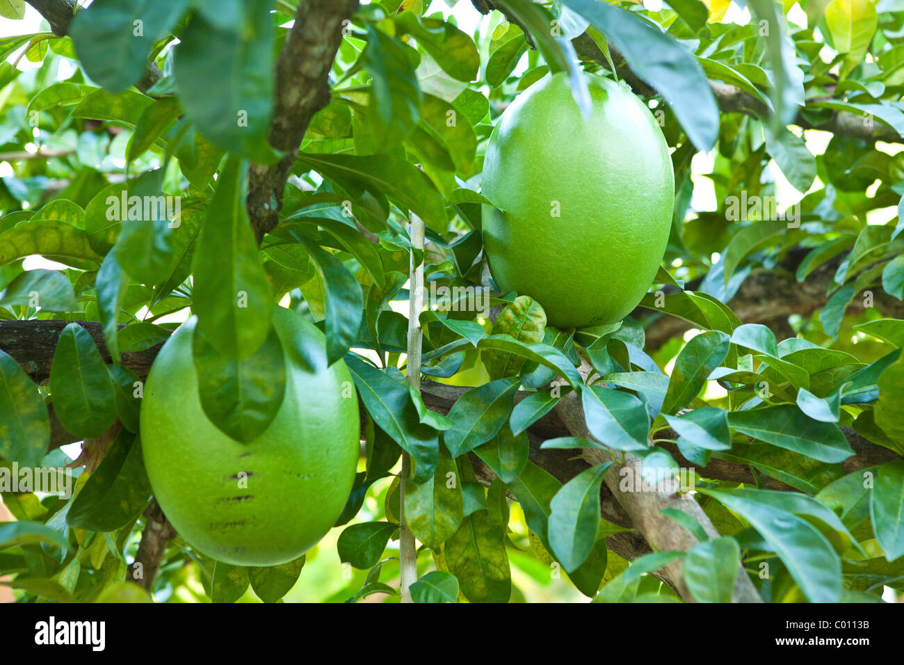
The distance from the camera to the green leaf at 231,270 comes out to 703mm.
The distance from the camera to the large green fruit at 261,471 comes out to 757mm.
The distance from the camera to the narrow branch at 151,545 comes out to 1161mm.
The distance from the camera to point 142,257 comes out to 710mm.
